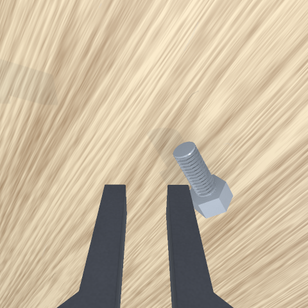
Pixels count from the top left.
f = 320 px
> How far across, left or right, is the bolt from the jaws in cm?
2.7 centimetres to the right
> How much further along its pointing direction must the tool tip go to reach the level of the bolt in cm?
roughly 3.7 centimetres
